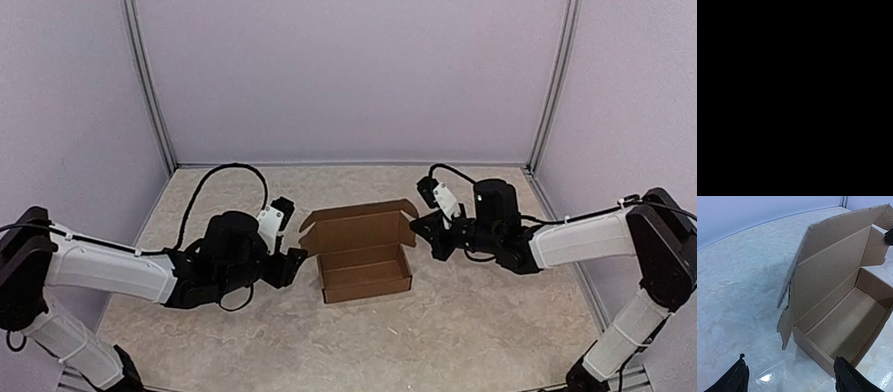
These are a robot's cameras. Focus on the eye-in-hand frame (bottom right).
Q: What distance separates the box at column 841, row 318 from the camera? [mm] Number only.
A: 246
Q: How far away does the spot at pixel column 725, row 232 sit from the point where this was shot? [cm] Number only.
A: 43.4
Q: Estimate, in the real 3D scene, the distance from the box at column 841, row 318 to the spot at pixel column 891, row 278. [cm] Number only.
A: 20.6
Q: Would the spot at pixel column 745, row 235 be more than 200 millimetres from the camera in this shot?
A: yes
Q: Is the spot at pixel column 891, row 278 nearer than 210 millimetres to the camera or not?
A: no
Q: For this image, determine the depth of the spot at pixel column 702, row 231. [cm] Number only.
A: 37.3
